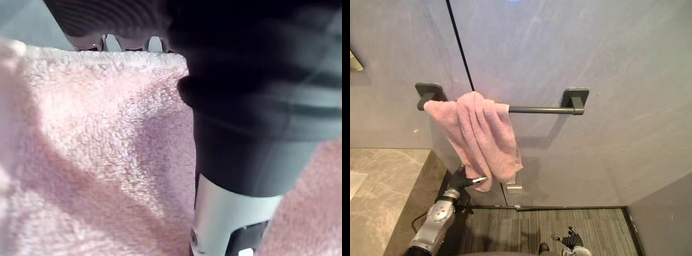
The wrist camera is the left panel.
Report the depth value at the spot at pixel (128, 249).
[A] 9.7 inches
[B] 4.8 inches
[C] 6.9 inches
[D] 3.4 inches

[D] 3.4 inches

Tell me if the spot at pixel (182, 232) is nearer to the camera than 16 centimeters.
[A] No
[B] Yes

[B] Yes

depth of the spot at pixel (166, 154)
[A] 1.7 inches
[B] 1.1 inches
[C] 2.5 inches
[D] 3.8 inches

[D] 3.8 inches

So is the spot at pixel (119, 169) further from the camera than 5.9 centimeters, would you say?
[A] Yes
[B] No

[A] Yes

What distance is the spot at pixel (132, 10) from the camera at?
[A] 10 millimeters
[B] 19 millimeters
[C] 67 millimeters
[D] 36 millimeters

[C] 67 millimeters

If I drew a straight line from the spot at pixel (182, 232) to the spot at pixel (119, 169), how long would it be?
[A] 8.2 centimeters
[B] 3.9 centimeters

[B] 3.9 centimeters

